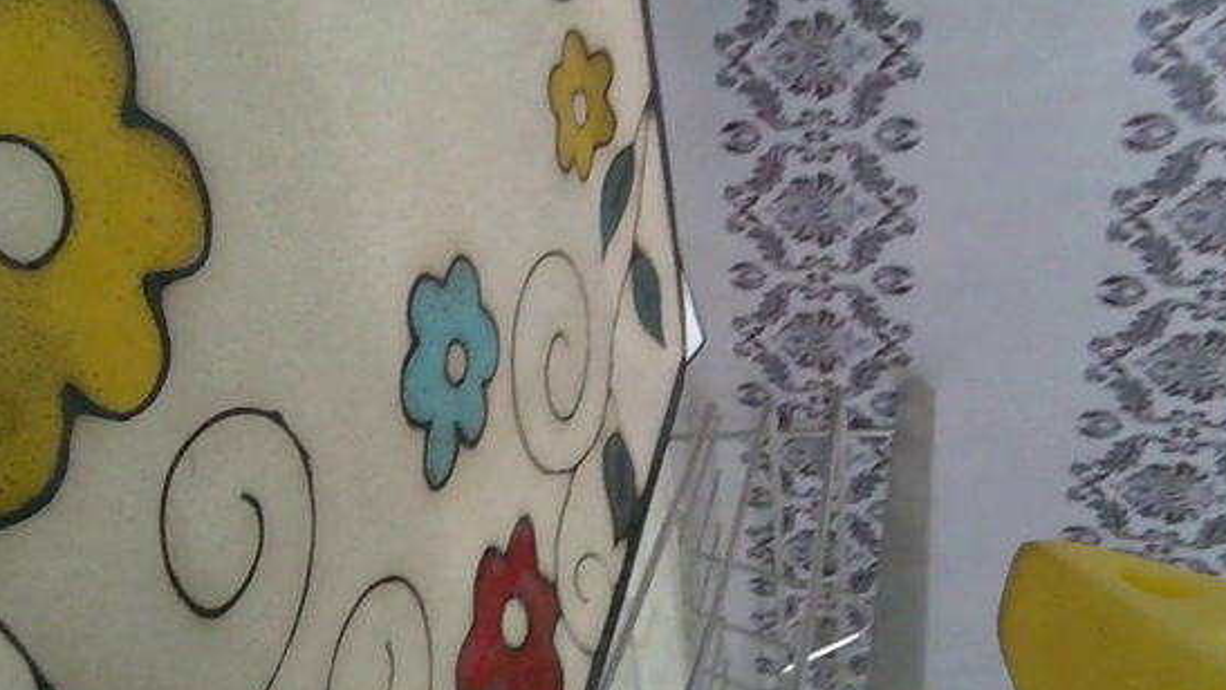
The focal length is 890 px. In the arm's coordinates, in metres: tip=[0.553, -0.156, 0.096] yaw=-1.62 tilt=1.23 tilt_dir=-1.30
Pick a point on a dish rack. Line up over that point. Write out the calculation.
Dish rack: at (740, 565)
Where the gripper would land: (259, 519)
Offset right in the image ≈ 0.331 m
Offset up in the image ≈ -0.167 m
Image right, in the arm's axes = (cos(yaw), sin(yaw)) = (cos(-1.62), sin(-1.62)) = (-0.049, -0.999)
Image up, in the arm's axes = (-sin(yaw), cos(yaw)) = (0.999, -0.049)
Move = offset right * image right + offset up * image up = 0.331 * (-0.049, -0.999) + (-0.167) * (0.999, -0.049) = (-0.183, -0.322) m
Target = tip + move = (0.553, -0.156) + (-0.183, -0.322) = (0.370, -0.478) m
Distance to move = sqrt((-0.183)^2 + (-0.322)^2) = 0.370 m
Already lined up (within 0.02 m)? 0.370 >= 0.02, so no
